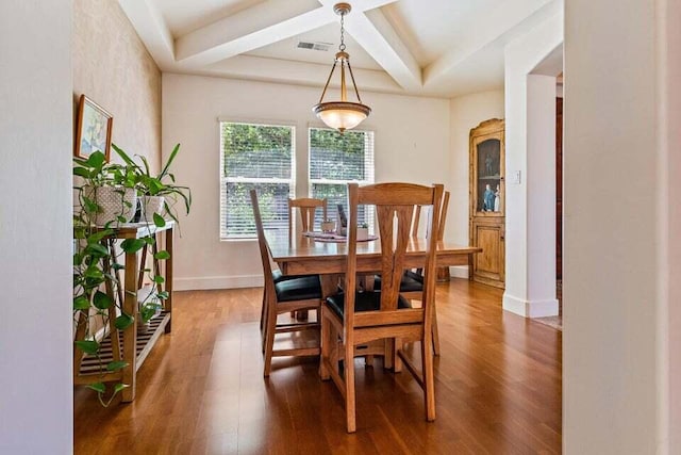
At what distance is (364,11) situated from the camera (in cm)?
322

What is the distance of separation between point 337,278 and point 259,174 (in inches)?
109

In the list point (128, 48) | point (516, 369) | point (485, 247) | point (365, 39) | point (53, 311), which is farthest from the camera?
point (485, 247)

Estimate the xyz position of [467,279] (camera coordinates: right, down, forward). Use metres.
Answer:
(1.74, 0.71, 5.03)

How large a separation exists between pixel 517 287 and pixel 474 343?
1.12 m

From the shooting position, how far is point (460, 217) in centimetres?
523

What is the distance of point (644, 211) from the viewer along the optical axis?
0.61 m

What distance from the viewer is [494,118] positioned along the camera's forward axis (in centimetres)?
470

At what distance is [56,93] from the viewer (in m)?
0.89

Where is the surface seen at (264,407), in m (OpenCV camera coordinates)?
(-0.36, 0.86, 1.75)

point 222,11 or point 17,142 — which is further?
point 222,11

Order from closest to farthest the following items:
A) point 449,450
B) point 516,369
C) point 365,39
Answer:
point 449,450 < point 516,369 < point 365,39

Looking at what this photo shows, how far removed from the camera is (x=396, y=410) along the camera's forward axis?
1733 millimetres

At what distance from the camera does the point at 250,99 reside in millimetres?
4594

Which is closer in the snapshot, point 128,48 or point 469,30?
point 128,48

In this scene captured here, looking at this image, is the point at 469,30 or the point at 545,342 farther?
the point at 469,30

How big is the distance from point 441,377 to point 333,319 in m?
0.75

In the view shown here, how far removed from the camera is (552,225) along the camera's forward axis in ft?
11.1

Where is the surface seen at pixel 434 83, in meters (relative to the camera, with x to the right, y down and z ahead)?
(1.20, -1.84, 4.70)

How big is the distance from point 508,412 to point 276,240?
1915 millimetres

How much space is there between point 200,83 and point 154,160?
111cm

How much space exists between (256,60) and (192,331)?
321 cm

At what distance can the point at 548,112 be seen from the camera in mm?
3357
